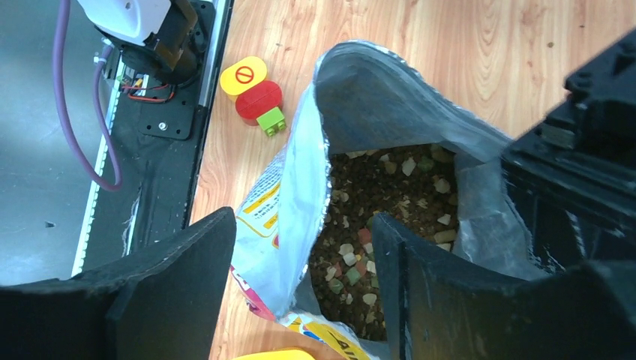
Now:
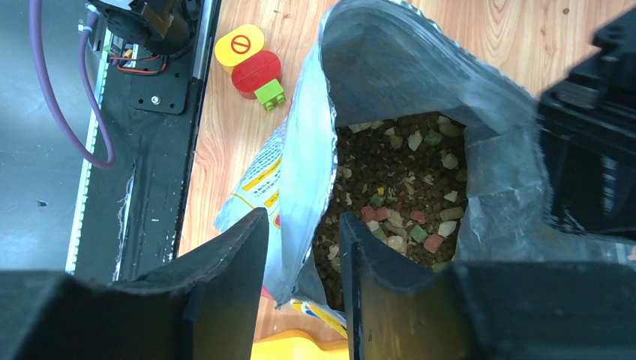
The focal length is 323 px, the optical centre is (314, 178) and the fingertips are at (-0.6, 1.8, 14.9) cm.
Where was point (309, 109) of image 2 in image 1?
[305, 138]
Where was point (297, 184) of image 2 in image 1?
[294, 207]
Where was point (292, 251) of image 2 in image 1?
[289, 269]
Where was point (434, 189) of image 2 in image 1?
[428, 212]
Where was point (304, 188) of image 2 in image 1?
[300, 211]
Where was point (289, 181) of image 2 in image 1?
[287, 204]
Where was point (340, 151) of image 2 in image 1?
[337, 176]
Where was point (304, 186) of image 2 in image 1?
[301, 209]
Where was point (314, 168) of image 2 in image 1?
[310, 192]
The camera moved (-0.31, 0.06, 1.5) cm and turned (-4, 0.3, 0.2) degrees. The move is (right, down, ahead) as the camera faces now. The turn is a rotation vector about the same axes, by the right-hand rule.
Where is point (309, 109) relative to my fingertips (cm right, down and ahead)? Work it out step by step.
Match in image 1: (305, 138)
Lens distortion: small
Without the rotation = (305, 138) rotated by (4, -0.3, -0.2) degrees = (303, 115)
Shift in x = 303 − 309 = -6 px, too small to triangulate
Estimated depth ≈ 13.7 cm
Right of the camera = (x − centre x) × depth ÷ focal length = (309 − 314) × 13.7 ÷ 323 = -0.2 cm
Down from the camera = (y − centre y) × depth ÷ focal length = (109 − 178) × 13.7 ÷ 323 = -2.9 cm
From the fingertips = (right, down, depth) − fingertips = (-0.2, -2.9, 13.7) − (-0.6, 1.8, 14.9) = (0.4, -4.7, -1.2) cm
Between the fingers? no
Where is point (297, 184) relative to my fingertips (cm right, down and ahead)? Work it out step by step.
Match in image 1: (294, 207)
Lens distortion: small
Without the rotation = (294, 207) rotated by (4, -0.3, -0.2) degrees = (292, 184)
Shift in x = 292 − 297 = -5 px, too small to triangulate
Estimated depth ≈ 14.2 cm
Right of the camera = (x − centre x) × depth ÷ focal length = (297 − 314) × 14.2 ÷ 323 = -0.7 cm
Down from the camera = (y − centre y) × depth ÷ focal length = (184 − 178) × 14.2 ÷ 323 = 0.3 cm
From the fingertips = (right, down, depth) − fingertips = (-0.7, 0.3, 14.2) − (-0.6, 1.8, 14.9) = (-0.1, -1.5, -0.7) cm
Between the fingers? maybe
